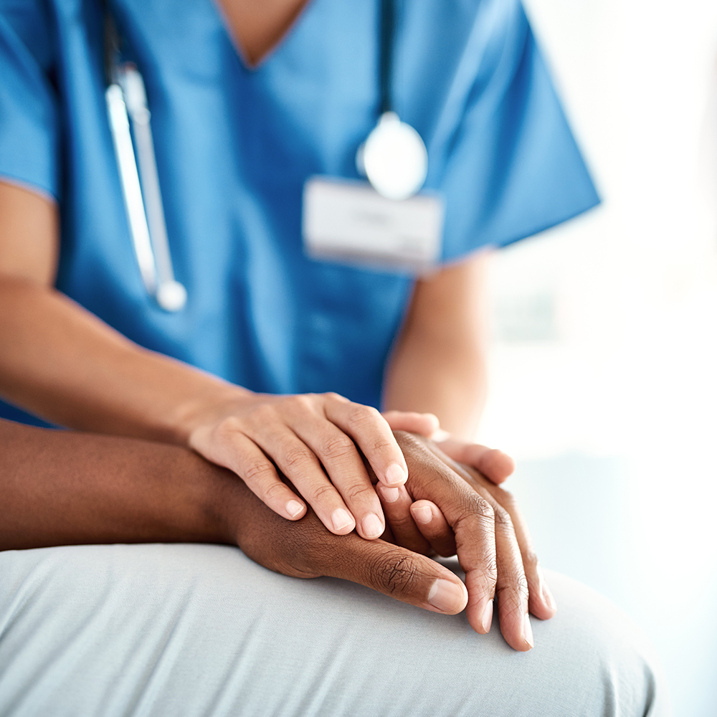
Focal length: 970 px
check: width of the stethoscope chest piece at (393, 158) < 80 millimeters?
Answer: yes
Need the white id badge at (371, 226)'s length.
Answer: 77 millimeters
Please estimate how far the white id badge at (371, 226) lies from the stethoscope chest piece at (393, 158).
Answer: 40 millimeters
